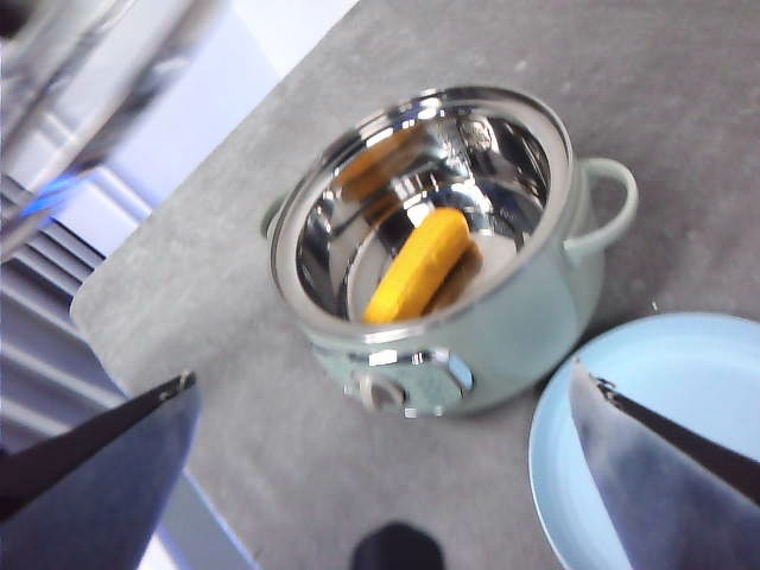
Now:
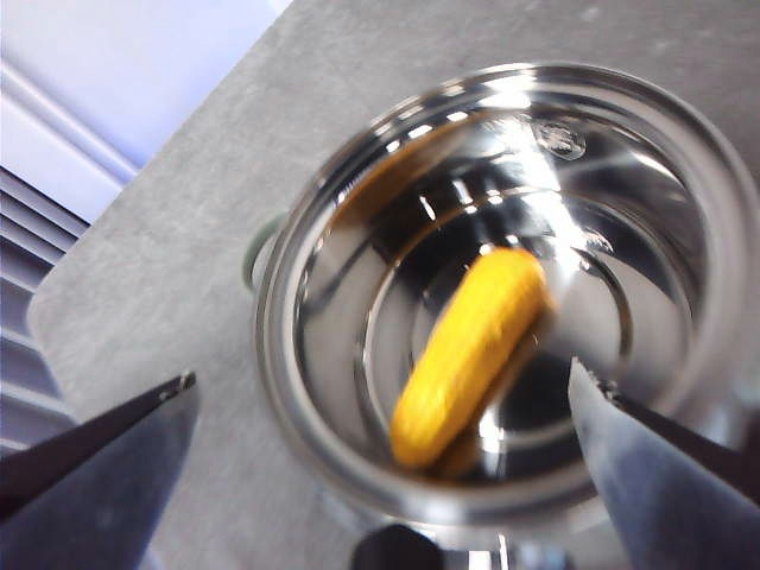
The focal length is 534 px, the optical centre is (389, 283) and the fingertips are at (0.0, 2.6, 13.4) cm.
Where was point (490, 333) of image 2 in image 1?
[428, 258]
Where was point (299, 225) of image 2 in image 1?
[306, 189]
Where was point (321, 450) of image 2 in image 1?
[316, 315]
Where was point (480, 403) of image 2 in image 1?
[424, 310]
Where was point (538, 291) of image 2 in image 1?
[463, 235]
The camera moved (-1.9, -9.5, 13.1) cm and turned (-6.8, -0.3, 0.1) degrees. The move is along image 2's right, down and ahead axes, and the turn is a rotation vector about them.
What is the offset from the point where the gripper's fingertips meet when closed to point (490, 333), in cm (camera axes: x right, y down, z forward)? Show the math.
Same point in image 1: (428, 258)
Lens distortion: small
Without the rotation = (428, 258) rotated by (6.8, 0.3, -0.1) degrees = (431, 194)
Disparity in y = 194 - 333 = -139 px
Pixels from centre = 194 - 283 = -89 px
Depth = (focal length * move down - pixels from centre * move ahead) / disparity = (534 * (-9.5) - (-89) * 13.1) / (-139) = (-5073 - (-1165.9)) / (-139) = -3907.1 / (-139) = 28.1 cm
Right of the camera = (x - centre x) * depth / focal length = (490 - 389) * 28.1 / 534 = 5.3 cm
Down from the camera = (y - centre y) * depth / focal length = (333 - 283) * 28.1 / 534 = 2.6 cm
From the fingertips = (right, down, depth) - fingertips = (5.3, 2.6, 28.1) - (0.0, 2.6, 13.4) = (5.3, 0.0, 14.7) cm
Between the fingers? no
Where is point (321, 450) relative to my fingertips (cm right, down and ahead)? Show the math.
Same point in image 1: (316, 315)
Lens distortion: small
Without the rotation = (316, 315) rotated by (6.8, 0.3, -0.1) degrees = (319, 252)
Disparity in y = 252 - 450 = -198 px
Pixels from centre = 252 - 283 = -31 px
Depth = (focal length * move down - pixels from centre * move ahead) / disparity = (534 * (-9.5) - (-31) * 13.1) / (-198) = (-5073 - (-406.1)) / (-198) = -4666.9 / (-198) = 23.6 cm
Right of the camera = (x - centre x) * depth / focal length = (321 - 389) * 23.6 / 534 = -3.0 cm
Down from the camera = (y - centre y) * depth / focal length = (450 - 283) * 23.6 / 534 = 7.4 cm
From the fingertips = (right, down, depth) - fingertips = (-3.0, 7.4, 23.6) - (0.0, 2.6, 13.4) = (-3.0, 4.8, 10.2) cm
Between the fingers? no
